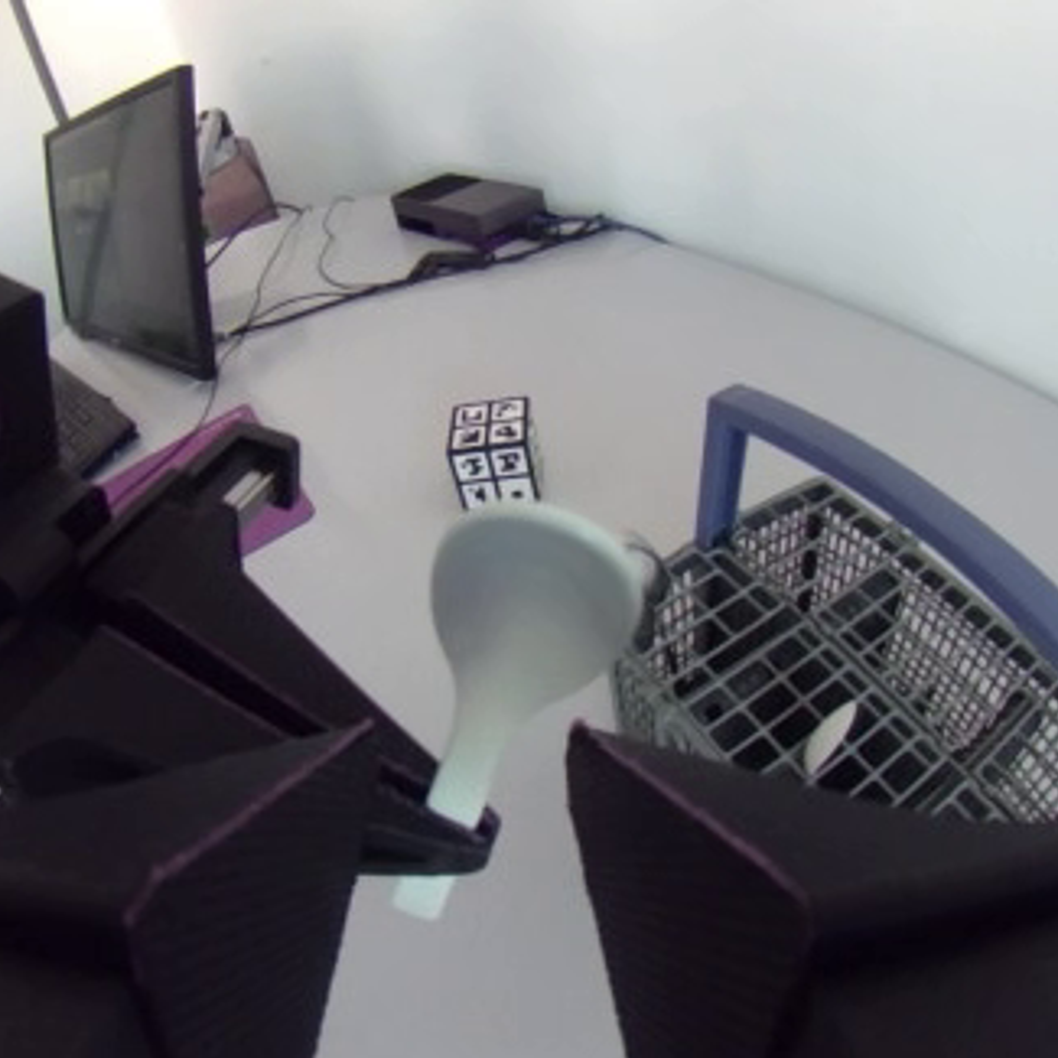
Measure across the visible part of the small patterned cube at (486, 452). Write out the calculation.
Real size ~ 6.4 cm
Endpoints: (447, 457), (534, 447)
Size in pixels = sqrt((534 - 447)**2 + (457 - 447)**2) = 88 px
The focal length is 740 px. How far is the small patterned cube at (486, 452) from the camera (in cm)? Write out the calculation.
Depth = focal length * real size / size in pixels = 740 * 6.4 / 88 = 53.8 cm
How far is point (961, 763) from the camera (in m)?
0.230
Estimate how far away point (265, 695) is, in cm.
12.3
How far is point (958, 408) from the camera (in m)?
0.538
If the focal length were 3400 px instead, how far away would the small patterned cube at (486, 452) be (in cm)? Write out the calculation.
Depth = focal length * real size / size in pixels = 3400 * 6.4 / 88 = 247.3 cm
